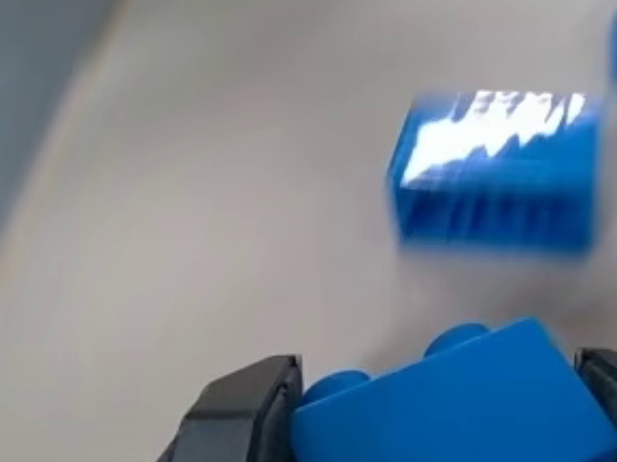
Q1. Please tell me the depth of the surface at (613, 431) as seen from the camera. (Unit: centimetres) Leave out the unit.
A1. 8.2

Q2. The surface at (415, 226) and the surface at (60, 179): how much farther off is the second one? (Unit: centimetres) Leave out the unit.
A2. 3.6

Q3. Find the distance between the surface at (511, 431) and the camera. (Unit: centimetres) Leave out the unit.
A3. 8.3

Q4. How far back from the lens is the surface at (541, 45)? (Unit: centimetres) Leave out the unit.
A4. 16.7

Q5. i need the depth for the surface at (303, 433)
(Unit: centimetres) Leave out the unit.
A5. 8.7

